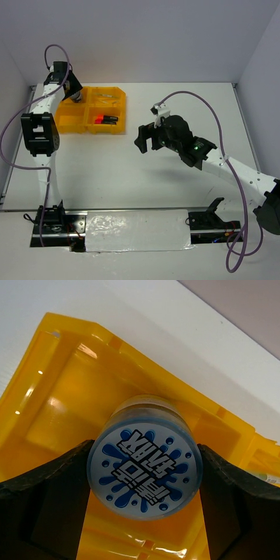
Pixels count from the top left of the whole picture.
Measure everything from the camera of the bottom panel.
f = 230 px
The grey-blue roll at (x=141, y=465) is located 0.034 metres from the end effector's fingertips.
